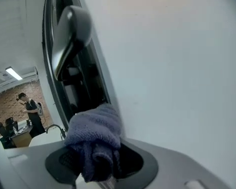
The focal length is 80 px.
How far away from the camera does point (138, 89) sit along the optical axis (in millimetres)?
90

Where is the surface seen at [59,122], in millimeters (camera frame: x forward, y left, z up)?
(1992, 1999, -977)

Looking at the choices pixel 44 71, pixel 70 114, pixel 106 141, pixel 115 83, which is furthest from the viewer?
pixel 44 71

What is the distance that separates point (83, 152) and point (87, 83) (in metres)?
0.10

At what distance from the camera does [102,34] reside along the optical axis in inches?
3.74

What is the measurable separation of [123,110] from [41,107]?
2602 millimetres

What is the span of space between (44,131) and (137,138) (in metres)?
2.44

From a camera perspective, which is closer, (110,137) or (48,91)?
(110,137)

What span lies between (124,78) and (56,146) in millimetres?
113

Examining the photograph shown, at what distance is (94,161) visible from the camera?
0.06 metres

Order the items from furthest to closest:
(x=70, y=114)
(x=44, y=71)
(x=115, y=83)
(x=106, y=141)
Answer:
(x=44, y=71) > (x=70, y=114) > (x=115, y=83) > (x=106, y=141)

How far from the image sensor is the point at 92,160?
0.196 ft

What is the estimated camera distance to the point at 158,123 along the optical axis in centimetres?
8.3

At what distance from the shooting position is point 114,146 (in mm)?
72

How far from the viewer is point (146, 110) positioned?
9.0cm

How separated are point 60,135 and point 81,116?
66.03 inches

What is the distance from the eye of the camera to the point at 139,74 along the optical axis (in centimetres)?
8.4

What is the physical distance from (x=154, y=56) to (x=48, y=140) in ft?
6.30

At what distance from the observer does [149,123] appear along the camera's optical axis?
3.59 inches

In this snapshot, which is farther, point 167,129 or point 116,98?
point 116,98

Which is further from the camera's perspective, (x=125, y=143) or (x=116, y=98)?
(x=116, y=98)

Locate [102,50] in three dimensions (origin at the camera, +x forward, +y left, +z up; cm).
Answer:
(10.4, 2.0, 6.7)

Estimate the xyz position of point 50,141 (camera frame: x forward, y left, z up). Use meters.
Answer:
(0.956, 1.314, -0.945)
